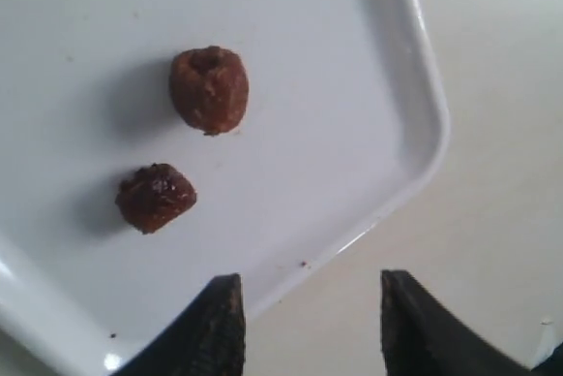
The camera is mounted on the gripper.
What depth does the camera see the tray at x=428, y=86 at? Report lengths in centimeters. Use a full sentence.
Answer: The z-distance from the camera to the tray at x=428, y=86 is 21.8 cm.
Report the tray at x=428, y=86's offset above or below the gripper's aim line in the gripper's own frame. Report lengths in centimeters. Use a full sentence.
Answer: The up/down offset of the tray at x=428, y=86 from the tool axis, in the gripper's own frame, is 3.6 cm up.
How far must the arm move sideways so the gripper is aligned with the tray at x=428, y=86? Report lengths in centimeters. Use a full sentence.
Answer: Centering the tool tip on the tray at x=428, y=86 calls for a sideways translation of 5.4 cm to the right.
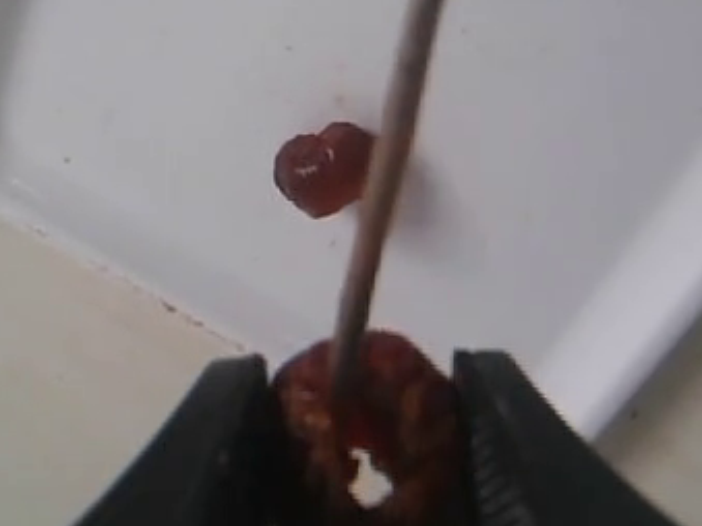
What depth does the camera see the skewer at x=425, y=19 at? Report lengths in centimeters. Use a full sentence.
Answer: The z-distance from the camera to the skewer at x=425, y=19 is 22.0 cm.
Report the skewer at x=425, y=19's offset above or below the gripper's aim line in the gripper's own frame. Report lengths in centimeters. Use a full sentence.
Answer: The up/down offset of the skewer at x=425, y=19 from the tool axis, in the gripper's own frame, is 2.3 cm up.
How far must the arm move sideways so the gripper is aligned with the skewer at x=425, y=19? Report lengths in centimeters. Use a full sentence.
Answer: Centering the tool tip on the skewer at x=425, y=19 calls for a sideways translation of 1.6 cm to the right.
